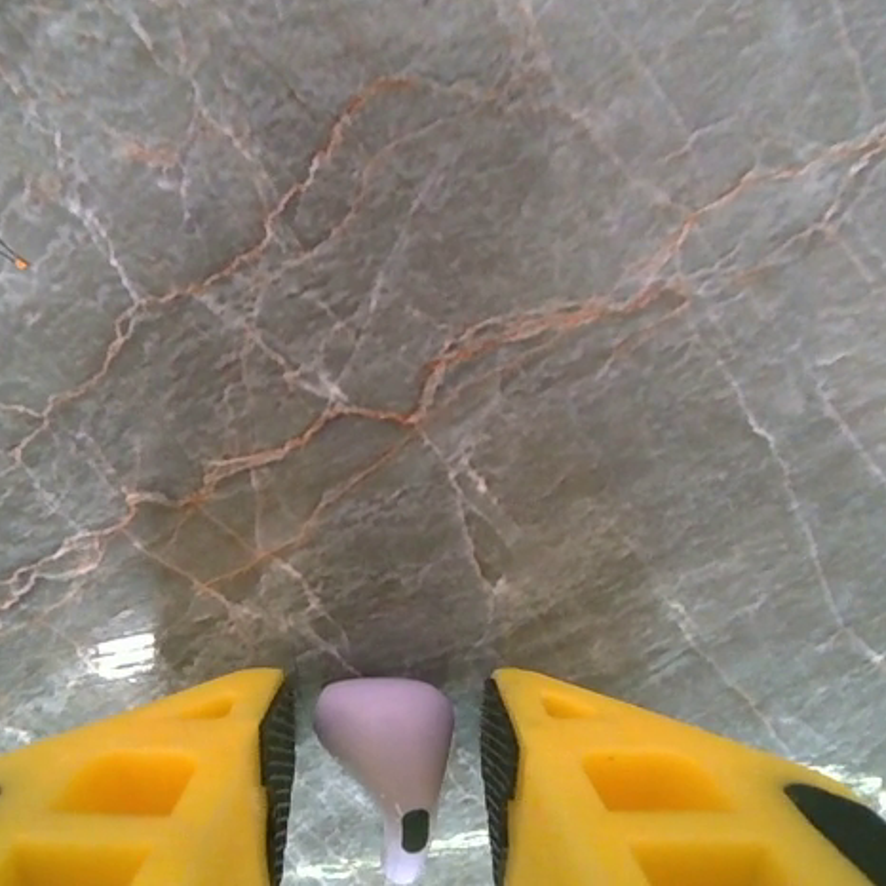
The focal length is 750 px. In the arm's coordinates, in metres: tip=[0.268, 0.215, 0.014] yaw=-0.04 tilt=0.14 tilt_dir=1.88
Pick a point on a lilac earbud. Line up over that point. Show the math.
Lilac earbud: pixel (385, 729)
Going straight down, the gripper lands at: (390, 703)
Error right in the picture: about 0.000 m
Error up in the picture: about 0.004 m
Picture right, in the arm's axes = (cos(yaw), sin(yaw)) = (cos(-0.04), sin(-0.04)) = (0.999, -0.040)
Picture up, in the arm's axes = (-sin(yaw), cos(yaw)) = (0.040, 0.999)
Move = error right * picture right + error up * picture up = 0.000 * (0.999, -0.040) + 0.004 * (0.040, 0.999) = (0.000, 0.004) m
New position = tip + move = (0.268, 0.215) + (0.000, 0.004) = (0.268, 0.219) m
Length of the move = sqrt(0.000^2 + 0.004^2) = 0.004 m
Lined up before the move (within 0.02 m)? 0.004 < 0.02, so yes
